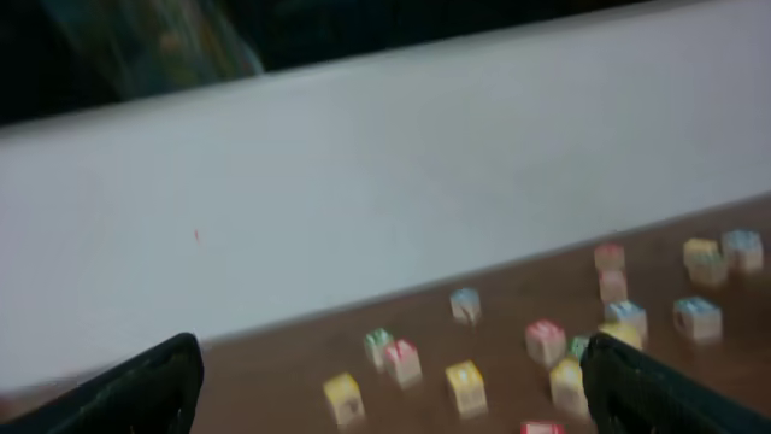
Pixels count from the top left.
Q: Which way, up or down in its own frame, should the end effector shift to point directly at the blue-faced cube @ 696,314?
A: down
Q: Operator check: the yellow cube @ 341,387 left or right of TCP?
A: left
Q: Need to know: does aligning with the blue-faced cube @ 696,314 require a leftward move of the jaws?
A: no
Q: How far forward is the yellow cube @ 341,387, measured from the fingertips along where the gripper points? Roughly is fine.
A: approximately 22 centimetres
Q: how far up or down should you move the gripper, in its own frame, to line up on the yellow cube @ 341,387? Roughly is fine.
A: down 26 centimetres
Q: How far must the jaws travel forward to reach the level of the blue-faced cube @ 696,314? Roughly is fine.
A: approximately 25 centimetres
